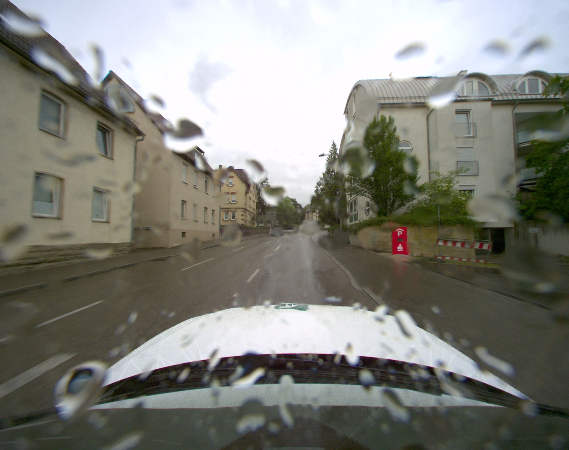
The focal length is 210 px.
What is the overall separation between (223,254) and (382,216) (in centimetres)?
942

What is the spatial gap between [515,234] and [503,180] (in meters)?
4.05

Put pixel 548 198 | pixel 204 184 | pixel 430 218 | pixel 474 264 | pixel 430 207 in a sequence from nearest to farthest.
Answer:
pixel 474 264
pixel 430 218
pixel 430 207
pixel 548 198
pixel 204 184

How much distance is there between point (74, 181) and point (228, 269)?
750 cm

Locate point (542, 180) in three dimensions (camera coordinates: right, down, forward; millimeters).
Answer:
(16693, -2801, 13965)

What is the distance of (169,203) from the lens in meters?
15.4

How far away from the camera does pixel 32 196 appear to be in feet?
24.1

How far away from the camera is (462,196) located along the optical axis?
12428mm

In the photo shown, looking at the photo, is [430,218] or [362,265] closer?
[362,265]

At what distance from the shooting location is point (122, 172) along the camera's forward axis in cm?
1115

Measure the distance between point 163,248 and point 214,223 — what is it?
9082 mm

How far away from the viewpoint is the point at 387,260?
29.2 feet

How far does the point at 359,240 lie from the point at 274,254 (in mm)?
6070

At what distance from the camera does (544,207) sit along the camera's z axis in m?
13.4

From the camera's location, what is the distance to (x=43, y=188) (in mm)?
7971

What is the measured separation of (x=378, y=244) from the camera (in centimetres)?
1226

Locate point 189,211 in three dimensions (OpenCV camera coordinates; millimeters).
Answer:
(-8451, -1011, 18141)

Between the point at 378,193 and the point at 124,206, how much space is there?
15695 mm

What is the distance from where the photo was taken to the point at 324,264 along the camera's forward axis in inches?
341

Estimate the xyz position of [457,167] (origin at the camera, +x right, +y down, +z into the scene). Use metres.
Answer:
(12.02, -3.97, 15.17)

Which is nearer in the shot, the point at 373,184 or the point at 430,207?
the point at 430,207

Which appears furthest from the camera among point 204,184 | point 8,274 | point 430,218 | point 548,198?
point 204,184

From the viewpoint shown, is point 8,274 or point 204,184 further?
point 204,184
